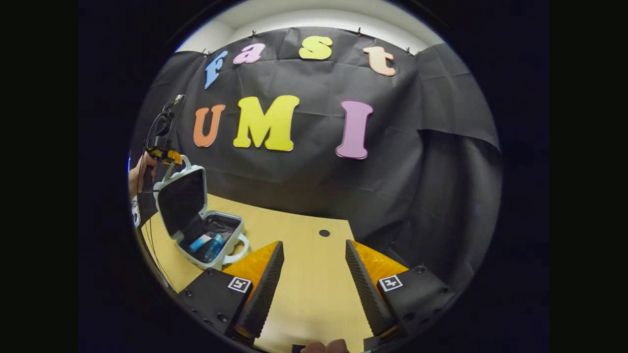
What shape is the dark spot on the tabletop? Round.
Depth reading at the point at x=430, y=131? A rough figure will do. 65 cm
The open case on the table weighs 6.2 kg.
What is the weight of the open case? 6.2 kg
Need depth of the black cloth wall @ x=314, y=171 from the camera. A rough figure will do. 72 cm
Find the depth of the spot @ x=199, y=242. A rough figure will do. 43 cm
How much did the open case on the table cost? Can't tell from the photo.
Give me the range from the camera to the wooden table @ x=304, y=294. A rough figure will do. 31 cm
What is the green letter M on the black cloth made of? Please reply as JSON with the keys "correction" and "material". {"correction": "The letter M is yellow, not green", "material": "can't tell for certain from the photo"}
